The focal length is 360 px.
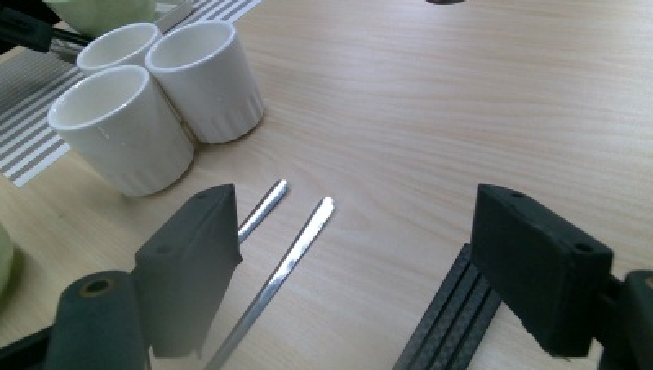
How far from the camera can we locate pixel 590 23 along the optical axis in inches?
10.67

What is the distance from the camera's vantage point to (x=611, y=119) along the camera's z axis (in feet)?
0.685

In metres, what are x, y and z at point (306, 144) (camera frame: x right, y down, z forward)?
(-0.014, -0.029, 0.249)

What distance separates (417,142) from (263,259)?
4.72 inches

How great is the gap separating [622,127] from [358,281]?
0.176 metres

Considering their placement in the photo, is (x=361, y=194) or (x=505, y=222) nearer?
(x=505, y=222)

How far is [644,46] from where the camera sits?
0.243 meters

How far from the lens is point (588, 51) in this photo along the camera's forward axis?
252 millimetres

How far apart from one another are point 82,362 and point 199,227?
0.108 ft

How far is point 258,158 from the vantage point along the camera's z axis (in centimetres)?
24.8

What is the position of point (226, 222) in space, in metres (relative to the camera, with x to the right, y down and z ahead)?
(-0.026, 0.010, 0.091)

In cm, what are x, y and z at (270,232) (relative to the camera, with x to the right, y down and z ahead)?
(-3.3, 2.8, 20.6)

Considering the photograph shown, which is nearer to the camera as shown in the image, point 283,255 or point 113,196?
point 283,255

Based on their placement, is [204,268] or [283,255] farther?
[283,255]

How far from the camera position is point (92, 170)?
0.279m

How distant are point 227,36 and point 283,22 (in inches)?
6.24

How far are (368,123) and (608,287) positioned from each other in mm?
194

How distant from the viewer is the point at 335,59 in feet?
1.017

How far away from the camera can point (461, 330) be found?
151 millimetres

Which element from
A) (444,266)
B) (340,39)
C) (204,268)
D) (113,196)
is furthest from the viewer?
(340,39)

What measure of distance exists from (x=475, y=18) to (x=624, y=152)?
0.574ft

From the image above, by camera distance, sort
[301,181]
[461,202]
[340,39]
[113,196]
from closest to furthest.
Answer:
[461,202] → [301,181] → [113,196] → [340,39]

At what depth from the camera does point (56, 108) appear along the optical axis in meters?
0.214
